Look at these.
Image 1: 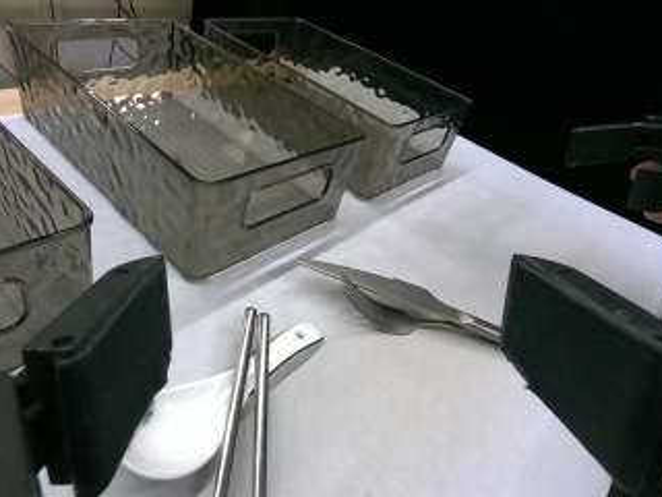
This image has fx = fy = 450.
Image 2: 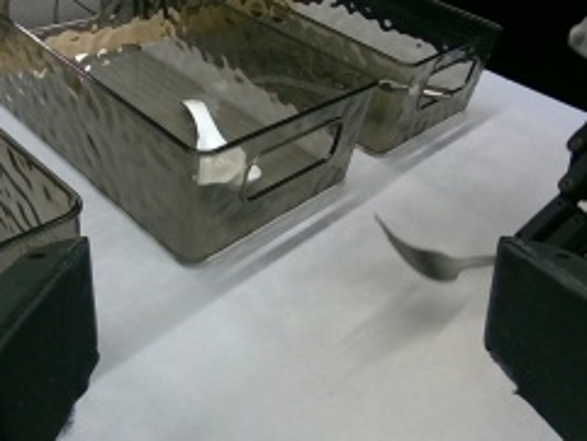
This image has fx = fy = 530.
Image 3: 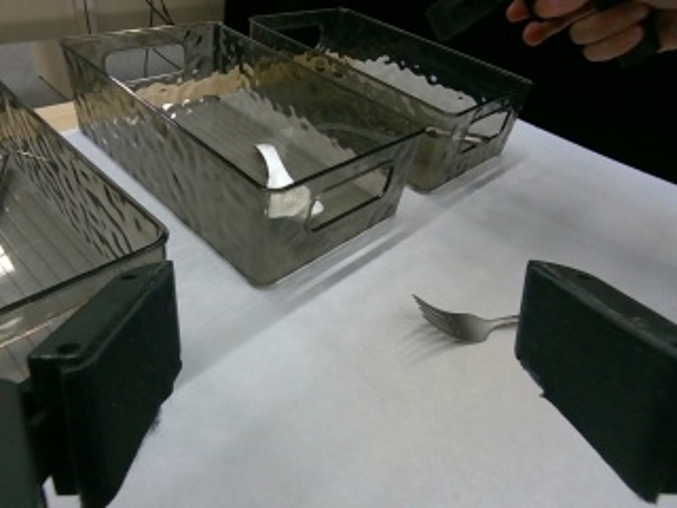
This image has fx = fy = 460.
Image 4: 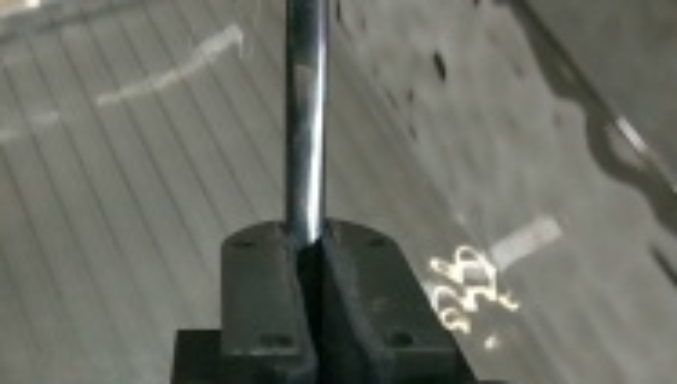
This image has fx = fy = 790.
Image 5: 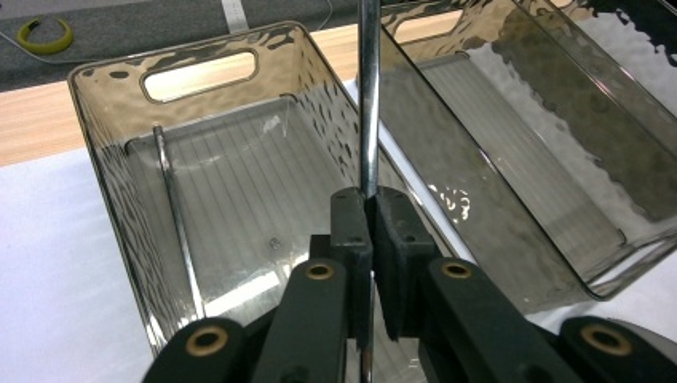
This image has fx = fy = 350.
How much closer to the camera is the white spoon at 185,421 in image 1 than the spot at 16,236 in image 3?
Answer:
73 millimetres.
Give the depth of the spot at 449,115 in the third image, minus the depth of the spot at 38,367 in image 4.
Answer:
166 millimetres.
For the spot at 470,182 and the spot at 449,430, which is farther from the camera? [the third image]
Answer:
The spot at 470,182.
